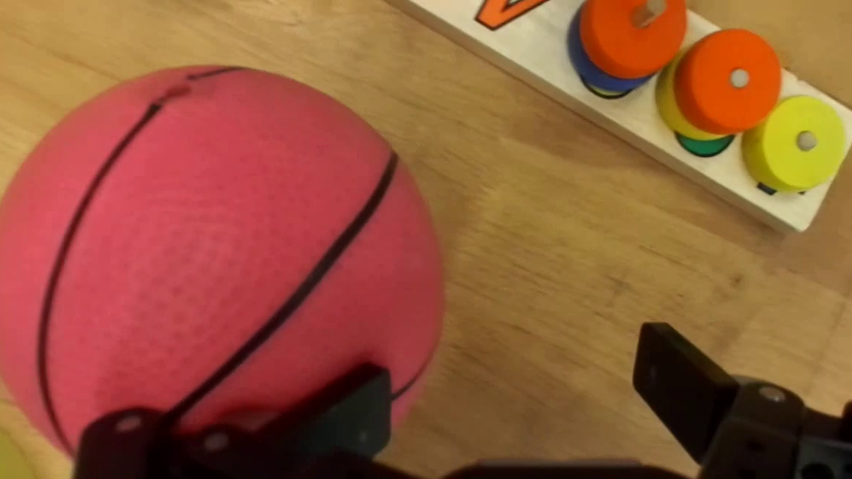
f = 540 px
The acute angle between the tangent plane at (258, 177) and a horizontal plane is 24 degrees.
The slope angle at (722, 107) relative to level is 3 degrees.
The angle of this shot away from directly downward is 9 degrees.
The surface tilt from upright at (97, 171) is 65 degrees.
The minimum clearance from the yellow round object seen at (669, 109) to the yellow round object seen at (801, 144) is 1.0 cm.
